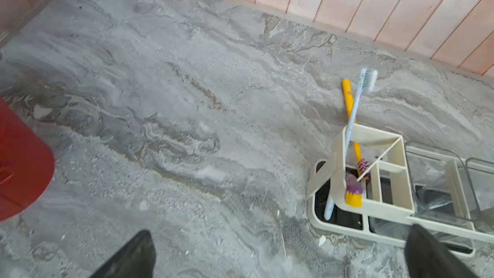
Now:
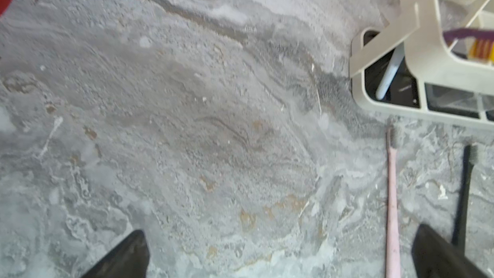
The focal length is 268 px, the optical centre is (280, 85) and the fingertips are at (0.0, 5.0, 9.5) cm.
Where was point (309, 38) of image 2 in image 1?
[275, 186]
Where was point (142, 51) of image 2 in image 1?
[141, 214]
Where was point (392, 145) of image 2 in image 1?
out of view
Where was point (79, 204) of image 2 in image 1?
out of view
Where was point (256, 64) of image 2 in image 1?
[231, 215]
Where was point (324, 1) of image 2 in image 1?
[287, 152]
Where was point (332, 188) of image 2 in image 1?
out of view
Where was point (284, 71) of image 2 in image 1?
[254, 219]
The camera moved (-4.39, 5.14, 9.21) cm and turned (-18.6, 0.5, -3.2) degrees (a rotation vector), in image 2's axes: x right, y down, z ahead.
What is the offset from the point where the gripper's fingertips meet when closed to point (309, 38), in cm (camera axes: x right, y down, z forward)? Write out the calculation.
In image 1: (275, 186)
Lens distortion: small, but non-square pixels can throw off triangulation
Estimated depth ≈ 28.0 cm
Right of the camera ≈ 3.0 cm
Down from the camera ≈ -4.7 cm
Offset = (right, down, depth) − fingertips = (3.0, -4.7, 28.0) − (0.0, 5.0, 9.5) = (3.0, -9.7, 18.5) cm
Is that point where the fingertips would close? no
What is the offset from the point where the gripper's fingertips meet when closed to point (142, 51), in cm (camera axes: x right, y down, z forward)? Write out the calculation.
In image 1: (141, 214)
Lens distortion: small, but non-square pixels can throw off triangulation
Estimated depth ≈ 23.2 cm
Right of the camera ≈ -11.9 cm
Down from the camera ≈ -2.8 cm
Offset = (right, down, depth) − fingertips = (-11.9, -2.8, 23.2) − (0.0, 5.0, 9.5) = (-11.9, -7.8, 13.7) cm
Is that point where the fingertips would close? no
